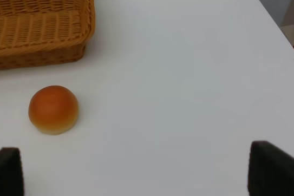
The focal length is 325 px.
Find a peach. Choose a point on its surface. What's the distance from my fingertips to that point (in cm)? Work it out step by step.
Where the fingertips would meet: at (136, 161), depth ≈ 12.0 cm
Peach: at (53, 109), depth ≈ 42.2 cm
Ahead = object depth - fingertip depth = 42.2 - 12.0 = 30.2 cm
Right of the fingertips ≈ -9.5 cm
Down from the fingertips ≈ 1.0 cm
Total distance = √(ahead² + right² + down²) = √(30.2² + (-9.5)² + 1.0²) = 31.7 cm
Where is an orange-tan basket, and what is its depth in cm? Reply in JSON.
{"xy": [16, 57], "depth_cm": 50.9}
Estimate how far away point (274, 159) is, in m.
0.105
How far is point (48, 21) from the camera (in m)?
0.608
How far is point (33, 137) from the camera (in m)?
0.449
